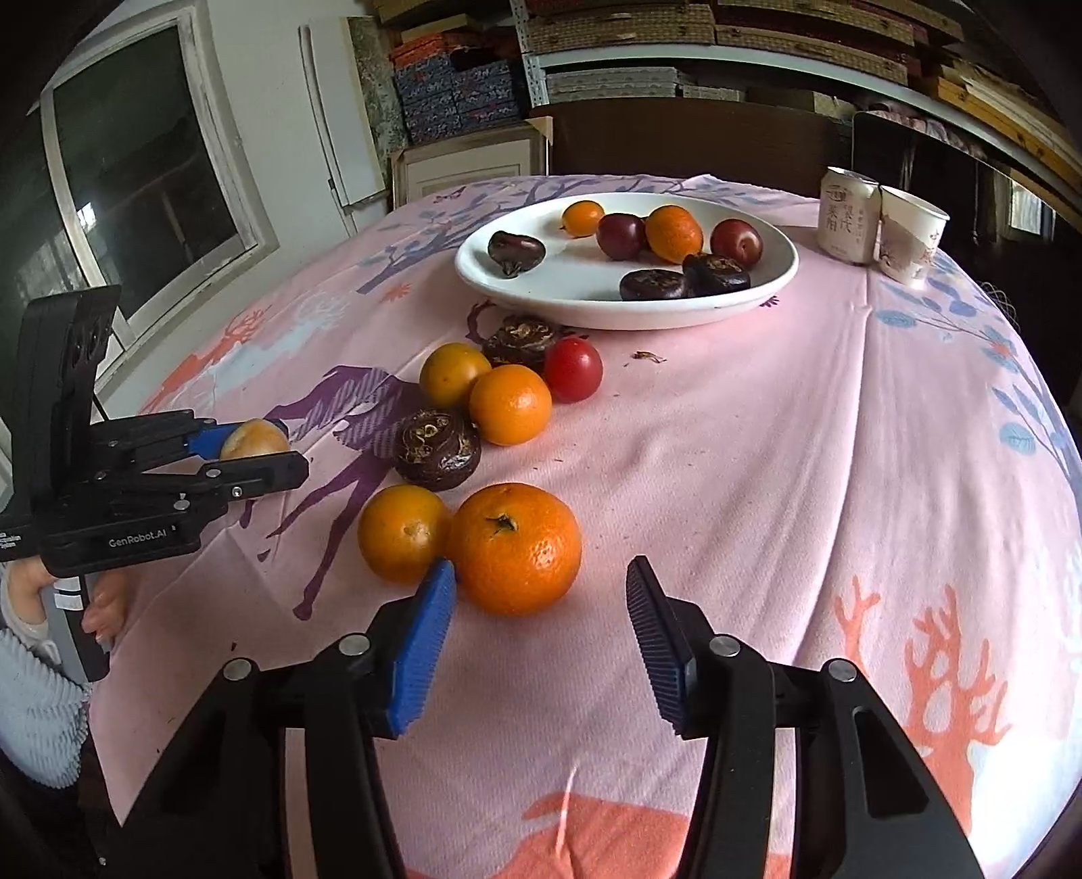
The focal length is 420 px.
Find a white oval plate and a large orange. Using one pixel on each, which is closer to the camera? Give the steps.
White oval plate: at (573, 288), depth ≈ 27.3 cm
Large orange: at (512, 544), depth ≈ 11.7 cm
Compare the depths: 11.7 < 27.3
Answer: large orange
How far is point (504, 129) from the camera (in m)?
0.985
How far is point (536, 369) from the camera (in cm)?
21.4
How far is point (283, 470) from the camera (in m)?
0.165
